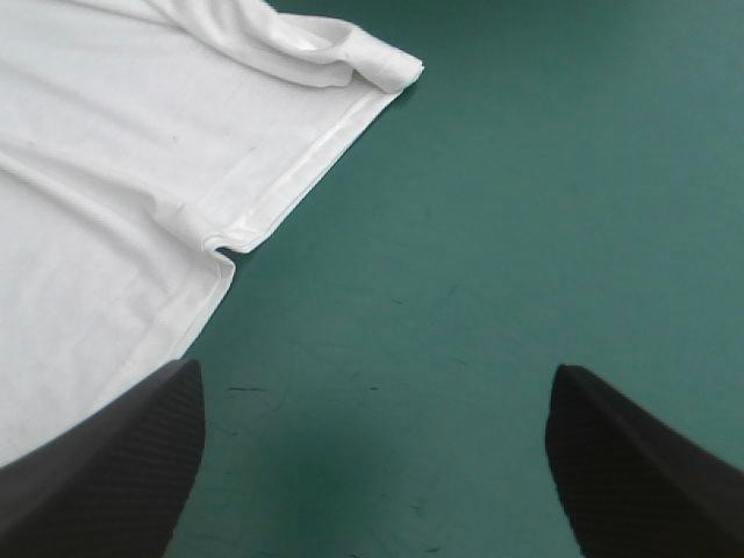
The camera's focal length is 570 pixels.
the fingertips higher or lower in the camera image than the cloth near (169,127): lower
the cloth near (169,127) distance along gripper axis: 28.8 centimetres
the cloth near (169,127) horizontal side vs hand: left
